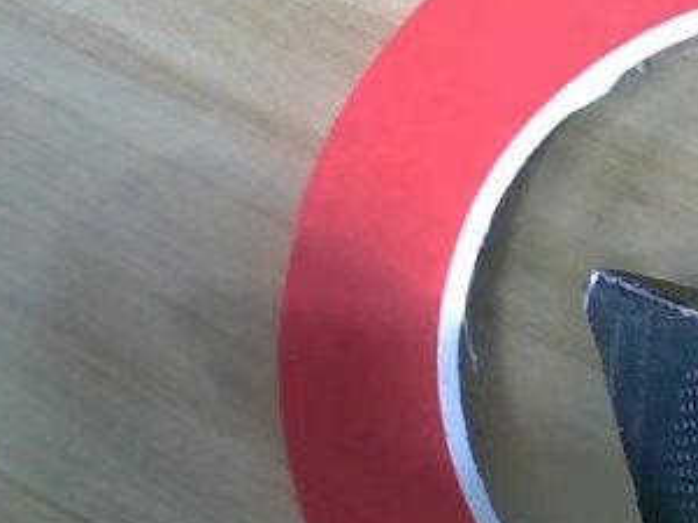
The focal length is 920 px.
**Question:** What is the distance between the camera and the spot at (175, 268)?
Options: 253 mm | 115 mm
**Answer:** 115 mm

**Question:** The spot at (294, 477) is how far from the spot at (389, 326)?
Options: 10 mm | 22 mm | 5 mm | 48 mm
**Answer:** 22 mm

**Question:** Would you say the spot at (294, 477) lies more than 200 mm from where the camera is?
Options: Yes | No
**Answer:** No

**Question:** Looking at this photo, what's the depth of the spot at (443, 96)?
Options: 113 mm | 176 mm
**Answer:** 113 mm

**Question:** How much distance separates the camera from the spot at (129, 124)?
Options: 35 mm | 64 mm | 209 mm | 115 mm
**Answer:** 115 mm

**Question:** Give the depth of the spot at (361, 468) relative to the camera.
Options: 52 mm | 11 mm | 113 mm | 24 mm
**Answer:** 113 mm

